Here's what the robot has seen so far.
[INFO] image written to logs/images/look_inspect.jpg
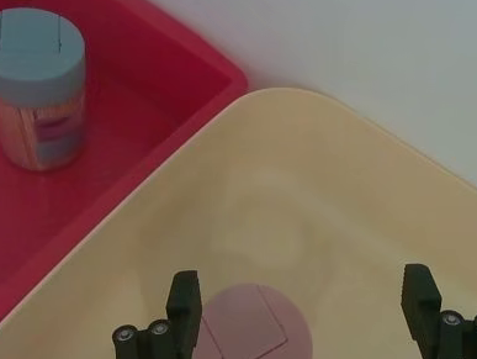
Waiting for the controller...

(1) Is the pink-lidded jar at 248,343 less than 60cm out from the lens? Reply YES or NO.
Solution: YES
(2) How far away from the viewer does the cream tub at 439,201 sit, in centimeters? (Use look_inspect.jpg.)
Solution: 27.1cm
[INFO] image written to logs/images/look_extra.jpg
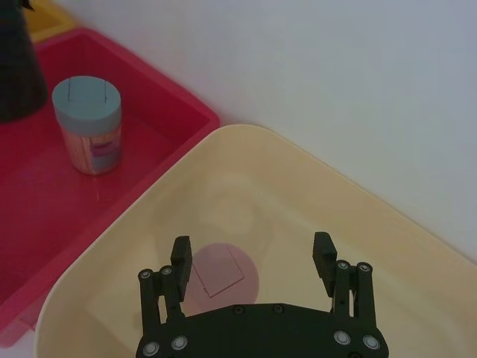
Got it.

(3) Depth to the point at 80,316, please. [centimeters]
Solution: 21.6cm
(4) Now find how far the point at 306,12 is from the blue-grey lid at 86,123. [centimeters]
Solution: 17.9cm
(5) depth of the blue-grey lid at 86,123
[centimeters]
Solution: 22.0cm
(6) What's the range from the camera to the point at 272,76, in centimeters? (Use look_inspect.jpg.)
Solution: 29.0cm
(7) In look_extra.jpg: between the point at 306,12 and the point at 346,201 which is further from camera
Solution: The point at 346,201
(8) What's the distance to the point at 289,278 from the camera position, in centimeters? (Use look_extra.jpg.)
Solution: 28.5cm
